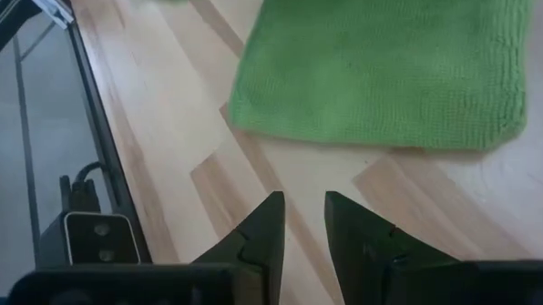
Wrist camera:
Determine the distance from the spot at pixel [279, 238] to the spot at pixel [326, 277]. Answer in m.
0.088 m.

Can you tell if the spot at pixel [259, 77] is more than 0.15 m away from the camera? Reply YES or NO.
YES.

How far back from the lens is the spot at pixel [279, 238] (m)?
0.078 m.

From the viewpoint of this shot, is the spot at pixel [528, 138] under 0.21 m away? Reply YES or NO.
YES.

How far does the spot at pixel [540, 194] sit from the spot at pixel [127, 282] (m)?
0.158 m.

